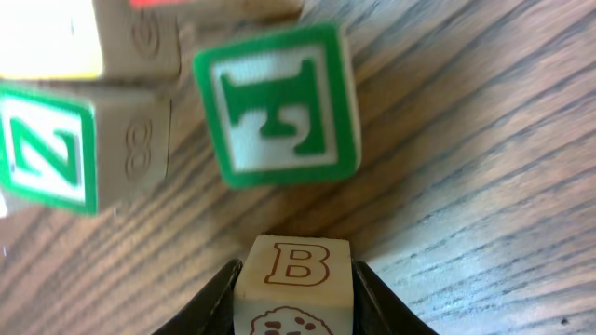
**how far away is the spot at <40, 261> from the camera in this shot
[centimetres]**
13.3 centimetres.

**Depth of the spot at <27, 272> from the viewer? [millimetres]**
137 millimetres.

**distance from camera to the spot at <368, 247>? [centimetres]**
9.8 centimetres.

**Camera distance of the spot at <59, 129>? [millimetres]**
71 millimetres.

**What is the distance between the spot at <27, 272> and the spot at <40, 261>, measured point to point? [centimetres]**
1.2 centimetres.

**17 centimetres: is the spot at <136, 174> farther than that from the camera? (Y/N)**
N.

